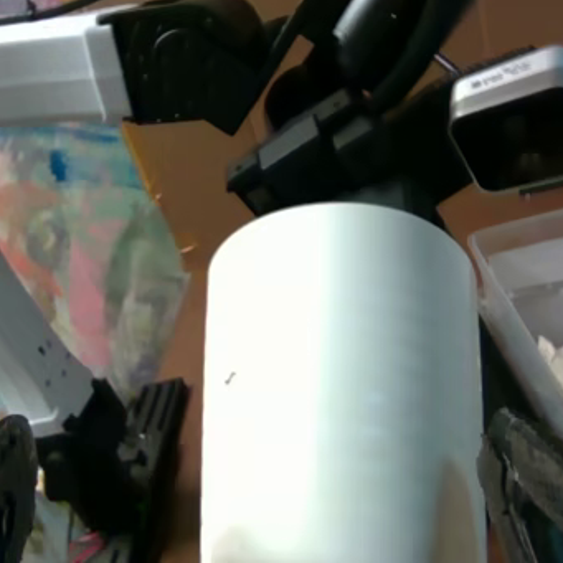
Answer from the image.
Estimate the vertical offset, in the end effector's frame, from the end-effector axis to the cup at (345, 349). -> Up by 8 mm
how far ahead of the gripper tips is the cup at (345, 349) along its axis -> Approx. 23 mm
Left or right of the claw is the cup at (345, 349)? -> Right
